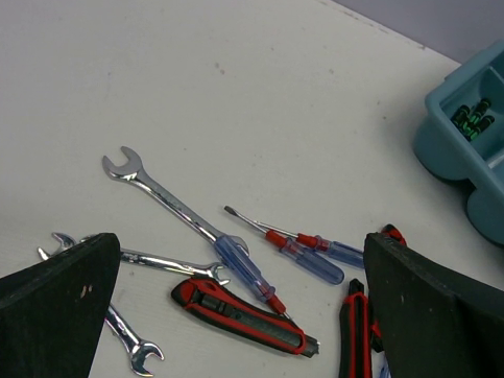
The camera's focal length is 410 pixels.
the blue-and-red screwdriver seen at (306,258) vs the wrench seen at (139,348) closer to fingers:
The wrench
